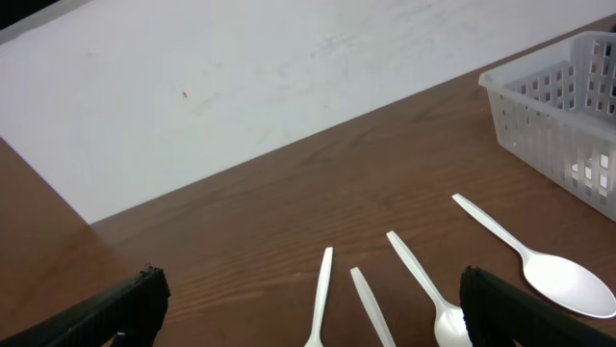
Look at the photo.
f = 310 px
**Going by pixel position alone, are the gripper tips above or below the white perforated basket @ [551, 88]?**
Below

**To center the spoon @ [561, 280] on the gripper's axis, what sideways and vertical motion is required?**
Right by 18.0 cm / down by 9.3 cm

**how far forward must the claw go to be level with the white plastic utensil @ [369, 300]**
12.7 cm

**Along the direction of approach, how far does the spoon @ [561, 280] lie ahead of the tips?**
9.5 cm

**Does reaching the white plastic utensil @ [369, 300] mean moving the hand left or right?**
Right

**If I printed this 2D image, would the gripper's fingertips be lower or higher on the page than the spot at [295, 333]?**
Higher

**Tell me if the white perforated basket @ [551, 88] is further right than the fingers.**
Yes

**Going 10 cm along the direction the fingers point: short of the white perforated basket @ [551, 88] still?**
Yes

